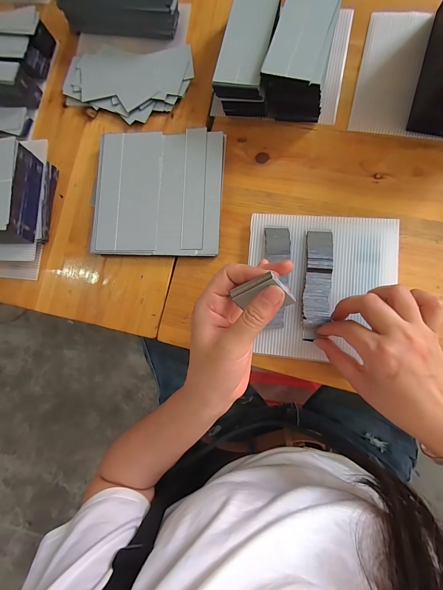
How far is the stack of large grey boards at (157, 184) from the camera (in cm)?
35.3
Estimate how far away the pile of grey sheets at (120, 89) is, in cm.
37.6
